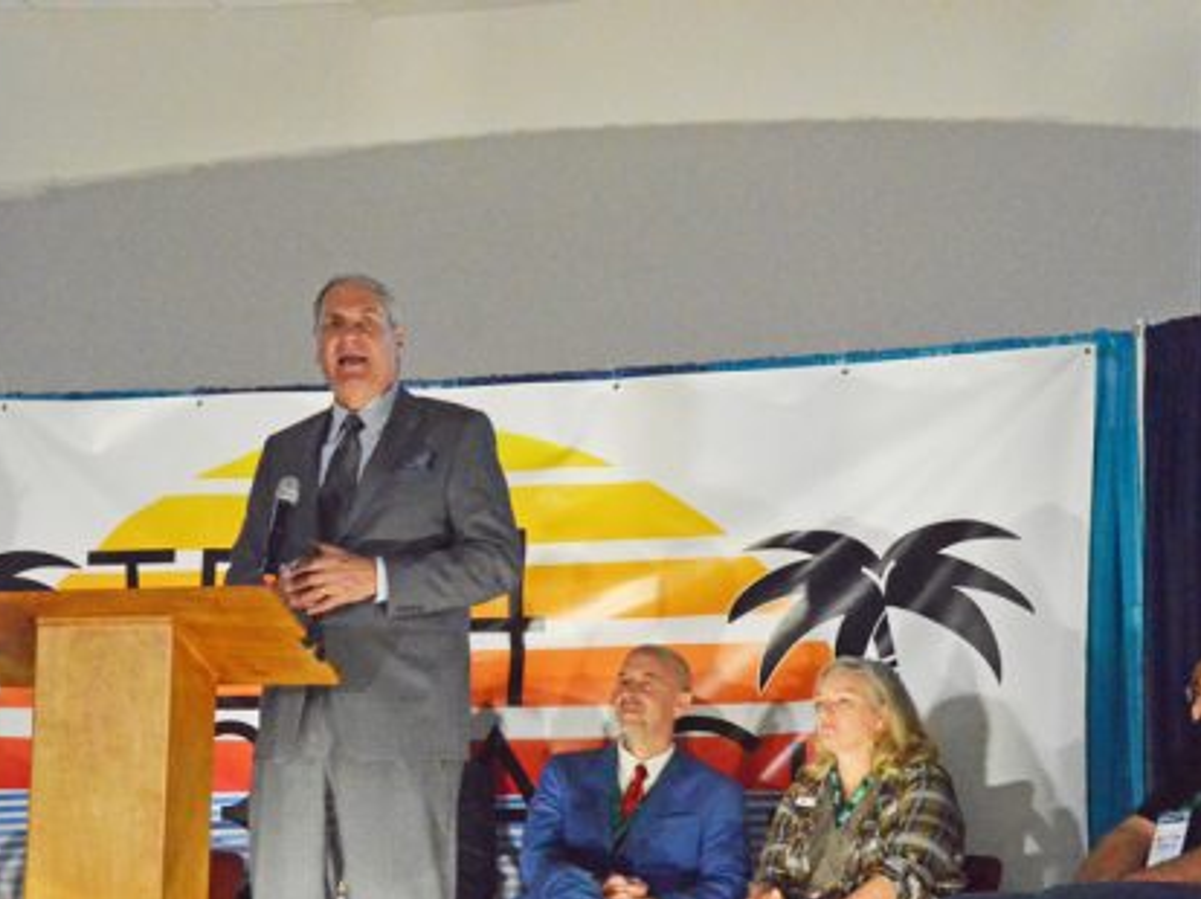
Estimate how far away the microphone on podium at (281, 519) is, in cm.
433.6
